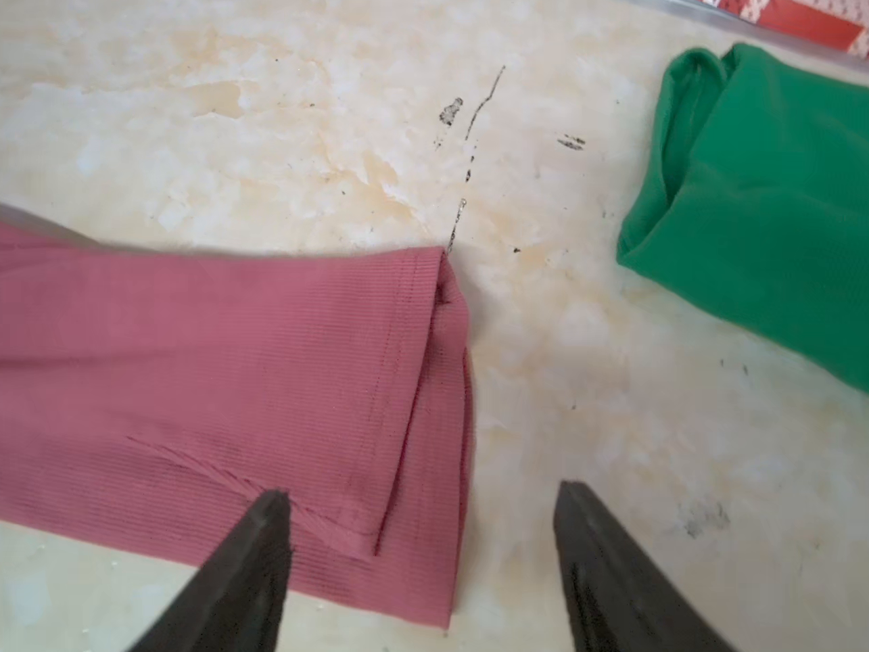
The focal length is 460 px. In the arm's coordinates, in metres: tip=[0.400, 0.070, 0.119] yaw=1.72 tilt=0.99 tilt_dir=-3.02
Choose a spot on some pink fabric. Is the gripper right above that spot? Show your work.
Pink fabric: pixel (91, 395)
Where the gripper would land: (405, 535)
Offset right in the picture ≈ -0.135 m
Offset up in the picture ≈ 0.050 m
Picture right, in the arm's axes = (cos(yaw), sin(yaw)) = (cos(1.72), sin(1.72)) = (-0.149, 0.989)
Picture up, in the arm's axes = (-sin(yaw), cos(yaw)) = (-0.989, -0.149)
Move = offset right · picture right + offset up · picture up = -0.135 · (-0.149, 0.989) + 0.050 · (-0.989, -0.149) = (-0.029, -0.141) m
New position = tip + move = (0.400, 0.070) + (-0.029, -0.141) = (0.371, -0.071) m
Distance to move = √((-0.029)² + (-0.141)²) = 0.144 m
Lined up (within 0.02 m)? 0.144 ≥ 0.02, so no
